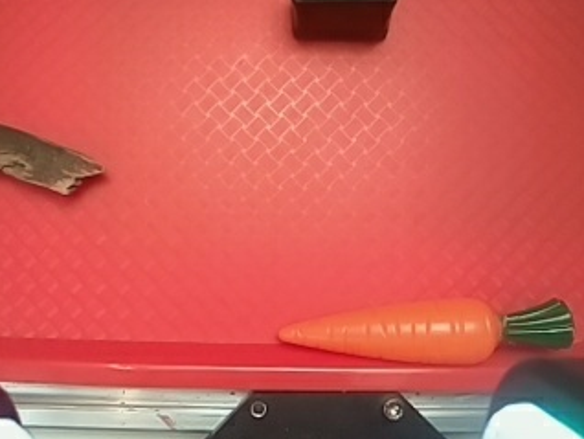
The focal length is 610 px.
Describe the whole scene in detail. An orange carrot with a green top lies near the lower edge of a red surface with a woven-looking texture. A rough, brownish-grey piece resembling wood or bark comes in from the left, and part of a black object is visible at the top. Along the bottom are a silver metal bar and a black bracket with two fasteners.
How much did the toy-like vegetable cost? Can't tell from the photo.
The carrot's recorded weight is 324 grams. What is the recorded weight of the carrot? The carrot's recorded weight is 324 grams.
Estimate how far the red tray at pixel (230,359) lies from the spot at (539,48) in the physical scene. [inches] 8.4in.
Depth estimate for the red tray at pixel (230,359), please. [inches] 10.8in.
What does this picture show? It shows an orange carrot, a rough brownish-grey piece and part of a black object on a textured red surface.
